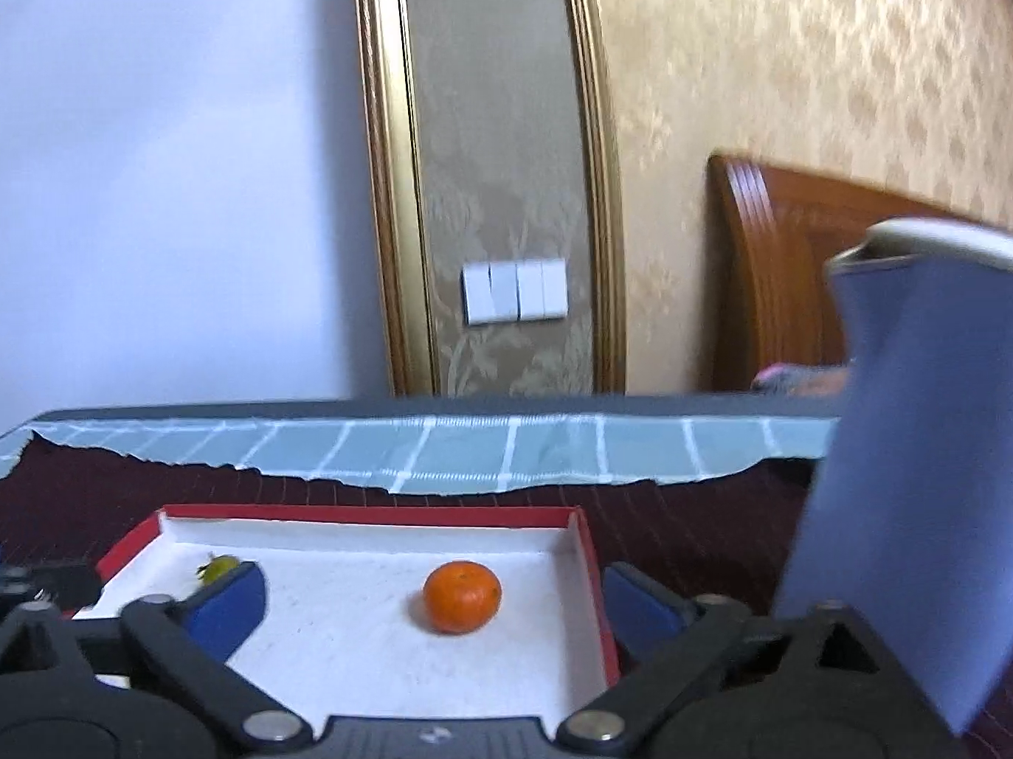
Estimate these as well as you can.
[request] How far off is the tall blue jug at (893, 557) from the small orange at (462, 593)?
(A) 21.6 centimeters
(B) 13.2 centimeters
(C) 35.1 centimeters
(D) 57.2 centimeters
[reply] (A) 21.6 centimeters
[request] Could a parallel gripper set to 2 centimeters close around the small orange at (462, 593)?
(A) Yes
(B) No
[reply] (B) No
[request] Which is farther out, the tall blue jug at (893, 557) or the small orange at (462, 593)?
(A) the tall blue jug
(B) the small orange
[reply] (B) the small orange
